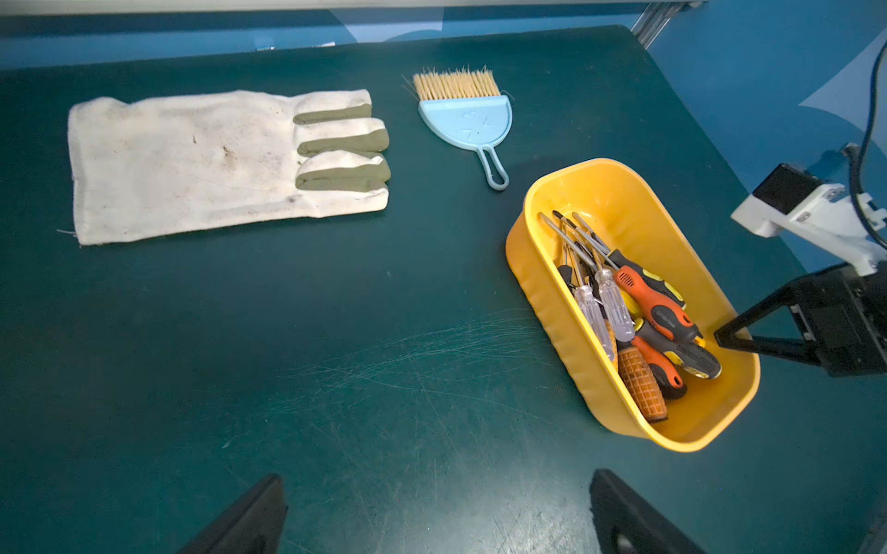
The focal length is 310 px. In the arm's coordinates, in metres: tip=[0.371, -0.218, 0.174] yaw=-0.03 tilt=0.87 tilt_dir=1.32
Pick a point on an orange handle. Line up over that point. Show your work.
Orange handle: at (663, 312)
Going straight down, the gripper lands at: (387, 436)
Offset right in the picture ≈ 0.247 m
Offset up in the picture ≈ 0.096 m
Picture right, in the arm's axes = (cos(yaw), sin(yaw)) = (cos(-0.03), sin(-0.03)) = (1.000, -0.030)
Picture up, in the arm's axes = (-sin(yaw), cos(yaw)) = (0.030, 1.000)
Move = offset right · picture right + offset up · picture up = 0.247 · (1.000, -0.030) + 0.096 · (0.030, 1.000) = (0.250, 0.089) m
Target = tip + move = (0.371, -0.218) + (0.250, 0.089) = (0.621, -0.129) m
Length of the move = √(0.250² + 0.089²) = 0.265 m
Lined up already (within 0.02 m)? 0.265 ≥ 0.02, so no
